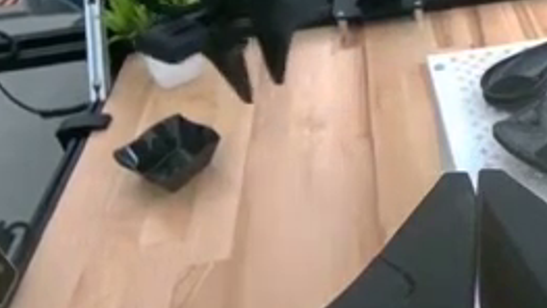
(1) What is the range offset of the spot at (261,152) behind the spot at (487,121)?
1. 0.063 metres
2. 0.126 metres
3. 0.255 metres
4. 0.514 metres
Solution: 3. 0.255 metres
(2) Which is nearer to the camera, would you say: the spot at (167,75) or the spot at (281,207)?
1. the spot at (167,75)
2. the spot at (281,207)
Solution: 2. the spot at (281,207)
(3) From this vantage point, how far off is the spot at (394,53)?
1. 0.844 metres
2. 1.654 metres
3. 3.240 metres
Solution: 1. 0.844 metres
(4) How far off is the spot at (194,202) from whoever took this picture?
1. 2.664 metres
2. 0.362 metres
3. 0.704 metres
4. 1.370 metres
Solution: 3. 0.704 metres
(5) What is the depth value of the spot at (17,44)?
1. 1.022 metres
2. 2.165 metres
3. 9.708 metres
4. 4.584 metres
Solution: 1. 1.022 metres
